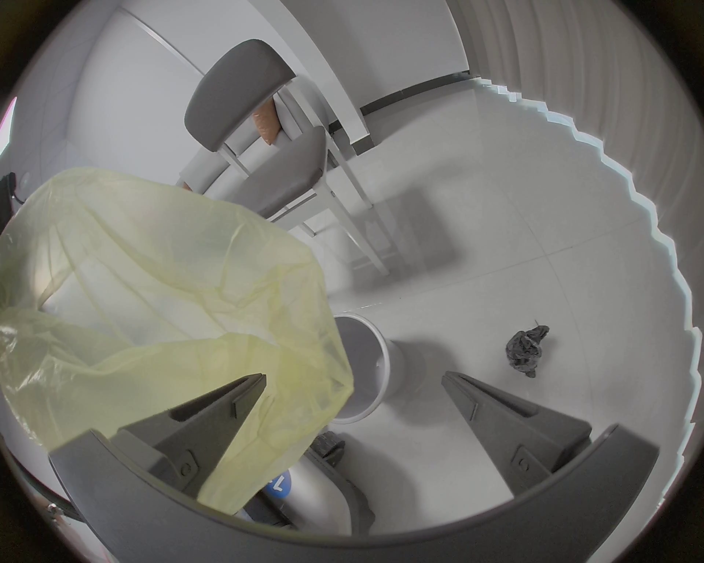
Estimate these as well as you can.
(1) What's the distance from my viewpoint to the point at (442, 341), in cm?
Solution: Roughly 49 centimeters.
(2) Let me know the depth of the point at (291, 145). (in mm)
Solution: Roughly 484 millimeters.
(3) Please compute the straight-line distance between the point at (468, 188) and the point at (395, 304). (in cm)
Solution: Roughly 55 centimeters.
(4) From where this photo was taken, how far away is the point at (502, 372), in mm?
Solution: Roughly 381 millimeters.
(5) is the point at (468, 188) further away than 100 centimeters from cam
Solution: Nope.
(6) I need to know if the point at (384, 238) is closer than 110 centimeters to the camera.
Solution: Yep.
